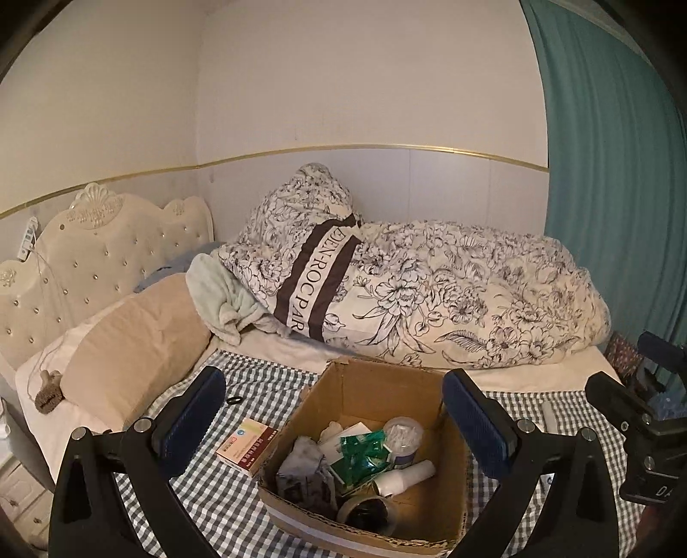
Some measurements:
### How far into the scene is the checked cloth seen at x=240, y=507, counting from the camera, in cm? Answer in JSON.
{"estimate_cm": 30.0}

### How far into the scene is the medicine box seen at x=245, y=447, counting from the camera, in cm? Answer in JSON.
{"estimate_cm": 39.2}

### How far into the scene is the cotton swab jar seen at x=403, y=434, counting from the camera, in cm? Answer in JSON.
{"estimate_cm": 35.5}

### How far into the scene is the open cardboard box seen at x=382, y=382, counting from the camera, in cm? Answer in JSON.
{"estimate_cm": 43.1}

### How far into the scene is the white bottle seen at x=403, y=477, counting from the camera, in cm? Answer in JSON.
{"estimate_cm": 32.3}

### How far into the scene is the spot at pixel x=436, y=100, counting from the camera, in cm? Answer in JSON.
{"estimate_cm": 93.7}

